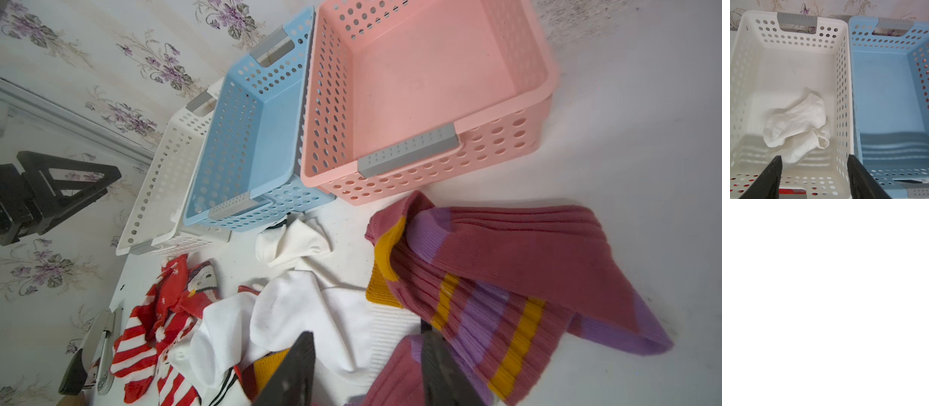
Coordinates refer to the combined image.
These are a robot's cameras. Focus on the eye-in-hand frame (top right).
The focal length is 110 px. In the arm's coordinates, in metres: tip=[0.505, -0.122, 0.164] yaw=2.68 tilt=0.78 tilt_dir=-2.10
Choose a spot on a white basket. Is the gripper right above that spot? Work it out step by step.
White basket: at (735, 90)
Going straight down, the gripper lands at: (812, 148)
Gap right in the image: about -0.138 m
Gap up in the image: about 0.094 m
Image right, in the arm's axes = (cos(yaw), sin(yaw)) = (cos(2.68), sin(2.68)) = (-0.895, 0.445)
Image up, in the arm's axes = (-sin(yaw), cos(yaw)) = (-0.445, -0.895)
Move = gap right * image right + gap up * image up = -0.138 * (-0.895, 0.445) + 0.094 * (-0.445, -0.895) = (0.082, -0.146) m
Target = tip + move = (0.505, -0.122) + (0.082, -0.146) = (0.587, -0.268) m
Length of the move = sqrt(0.082^2 + (-0.146)^2) = 0.167 m
Lined up (within 0.02 m)? 0.167 >= 0.02, so no
